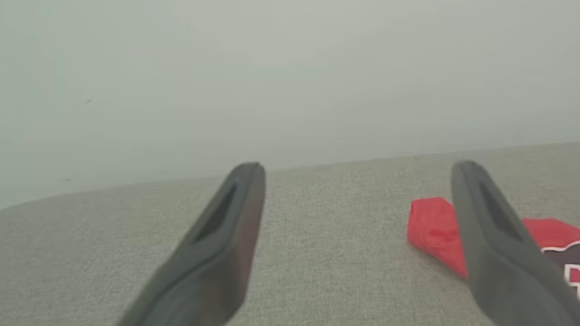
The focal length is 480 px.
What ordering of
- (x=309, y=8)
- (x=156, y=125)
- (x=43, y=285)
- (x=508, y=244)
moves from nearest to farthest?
(x=508, y=244)
(x=43, y=285)
(x=309, y=8)
(x=156, y=125)

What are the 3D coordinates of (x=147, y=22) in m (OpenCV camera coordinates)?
(-0.171, -0.171, 0.607)

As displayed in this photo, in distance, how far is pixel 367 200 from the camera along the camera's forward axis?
0.416 m

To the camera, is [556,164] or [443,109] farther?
[443,109]

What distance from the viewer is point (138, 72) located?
636mm

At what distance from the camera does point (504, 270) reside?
74 mm

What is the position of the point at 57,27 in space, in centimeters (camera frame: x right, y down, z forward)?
(-27.8, -16.4, 61.7)

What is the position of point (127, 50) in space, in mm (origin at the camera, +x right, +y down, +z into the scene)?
(-199, -140, 626)

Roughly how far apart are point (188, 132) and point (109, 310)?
0.359m

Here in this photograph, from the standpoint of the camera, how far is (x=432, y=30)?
1.912ft

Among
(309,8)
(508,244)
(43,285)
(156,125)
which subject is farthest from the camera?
(156,125)

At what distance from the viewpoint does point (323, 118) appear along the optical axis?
0.648 meters

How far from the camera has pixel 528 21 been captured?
1.861 feet

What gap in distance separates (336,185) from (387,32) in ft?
0.801

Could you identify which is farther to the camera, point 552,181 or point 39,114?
point 39,114

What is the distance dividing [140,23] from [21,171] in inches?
10.93

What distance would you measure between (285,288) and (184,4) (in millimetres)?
403

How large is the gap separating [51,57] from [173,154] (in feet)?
0.614

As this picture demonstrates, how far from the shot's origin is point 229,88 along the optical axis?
0.638 metres

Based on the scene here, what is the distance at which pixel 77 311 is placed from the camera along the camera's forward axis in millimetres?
346

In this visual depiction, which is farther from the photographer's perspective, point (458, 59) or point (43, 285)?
point (458, 59)

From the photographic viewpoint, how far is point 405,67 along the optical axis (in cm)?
60.7

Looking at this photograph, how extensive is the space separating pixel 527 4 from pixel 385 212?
14.58 inches
